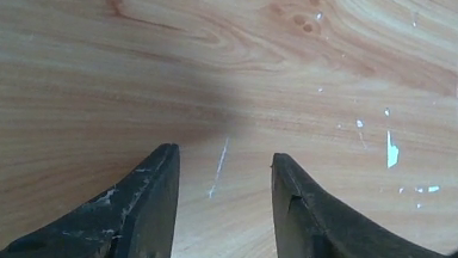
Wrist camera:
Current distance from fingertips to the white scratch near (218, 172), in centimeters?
1.5 centimeters.
